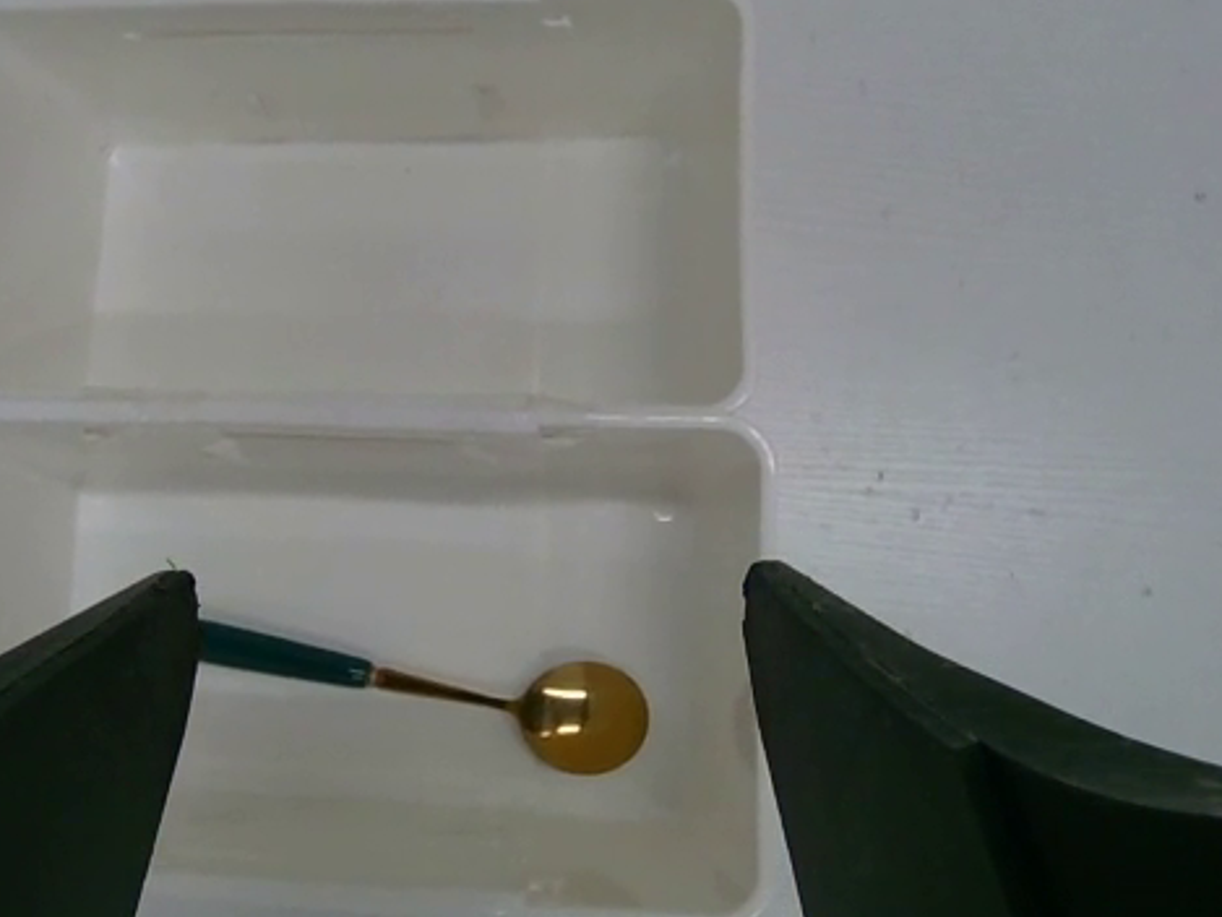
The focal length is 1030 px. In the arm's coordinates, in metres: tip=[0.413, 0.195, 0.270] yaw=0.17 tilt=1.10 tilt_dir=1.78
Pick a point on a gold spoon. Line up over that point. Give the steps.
Gold spoon: pixel (584, 715)
Where the gripper would land: (552, 653)
Offset right in the image ≈ 0.011 m
Offset up in the image ≈ -0.022 m
Image right, in the arm's axes = (cos(yaw), sin(yaw)) = (cos(0.17), sin(0.17)) = (0.986, 0.169)
Image up, in the arm's axes = (-sin(yaw), cos(yaw)) = (-0.169, 0.986)
Move = offset right × image right + offset up × image up = 0.011 × (0.986, 0.169) + (-0.022) × (-0.169, 0.986) = (0.015, -0.020) m
New position = tip + move = (0.413, 0.195) + (0.015, -0.020) = (0.428, 0.175) m
Length of the move = √(0.015² + (-0.020)²) = 0.025 m
Already lined up (within 0.02 m)? 0.025 ≥ 0.02, so no
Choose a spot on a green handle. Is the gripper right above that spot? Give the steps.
Green handle: pixel (225, 644)
Where the gripper would land: (552, 653)
Offset right in the image ≈ -0.121 m
Offset up in the image ≈ 0.005 m
Image right, in the arm's axes = (cos(yaw), sin(yaw)) = (cos(0.17), sin(0.17)) = (0.986, 0.169)
Image up, in the arm's axes = (-sin(yaw), cos(yaw)) = (-0.169, 0.986)
Move = offset right × image right + offset up × image up = -0.121 × (0.986, 0.169) + 0.005 × (-0.169, 0.986) = (-0.120, -0.016) m
New position = tip + move = (0.413, 0.195) + (-0.120, -0.016) = (0.293, 0.179) m
Length of the move = √((-0.120)² + (-0.016)²) = 0.121 m
Lined up (within 0.02 m)? 0.121 ≥ 0.02, so no
